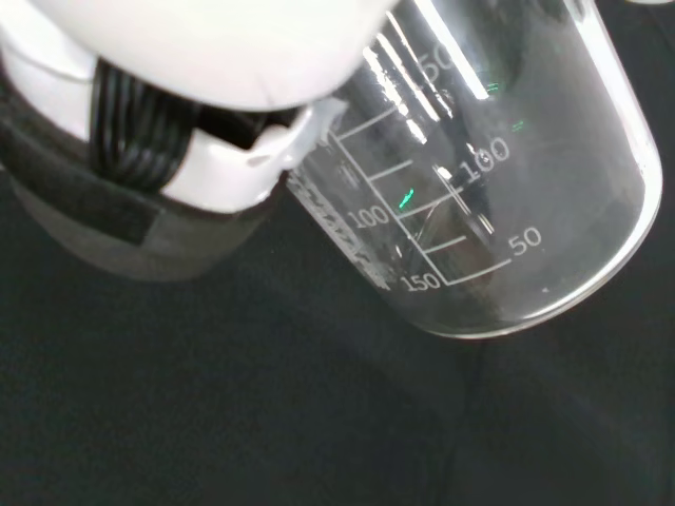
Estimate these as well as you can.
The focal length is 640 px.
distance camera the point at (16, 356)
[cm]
21.1
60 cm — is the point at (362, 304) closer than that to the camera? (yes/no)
yes
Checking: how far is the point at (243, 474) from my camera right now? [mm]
253
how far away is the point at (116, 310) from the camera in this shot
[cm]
23.3
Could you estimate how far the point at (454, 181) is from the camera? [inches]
5.5
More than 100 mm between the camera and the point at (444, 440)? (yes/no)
yes
